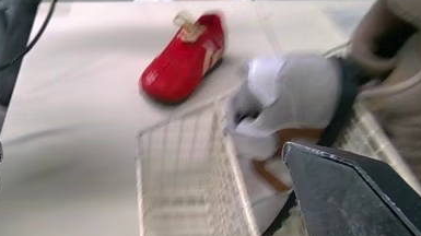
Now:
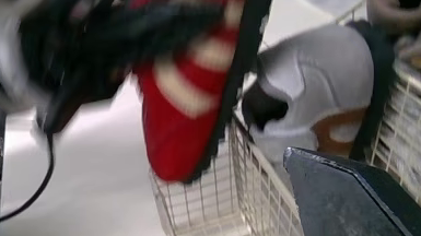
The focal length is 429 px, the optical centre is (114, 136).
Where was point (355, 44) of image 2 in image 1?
[329, 75]
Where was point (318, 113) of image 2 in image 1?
[281, 123]
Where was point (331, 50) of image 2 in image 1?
[307, 75]
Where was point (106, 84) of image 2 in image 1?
moved
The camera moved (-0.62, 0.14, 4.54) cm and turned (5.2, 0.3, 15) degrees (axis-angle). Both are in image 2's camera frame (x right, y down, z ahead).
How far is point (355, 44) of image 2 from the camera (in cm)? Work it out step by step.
Same point in image 1: (329, 75)
Lens distortion: too large to triangulate
Depth by eye ≈ 22.3 cm
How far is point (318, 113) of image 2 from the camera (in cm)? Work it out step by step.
Same point in image 1: (281, 123)
Lens distortion: small
Without the rotation = (281, 123) rotated by (-5.2, -0.3, -15) degrees = (274, 119)
Disparity in x = 274 - 318 = -44 px
Pixels from centre = 274 - 114 = 160 px
Depth = (focal length × move right - pixels from centre × move ahead) / disparity = (429 × (-0.62) - 160 × 4.54) / (-44) = (-265.98 - 726.4) / (-44) = -992.38 / (-44) = 22.6 cm
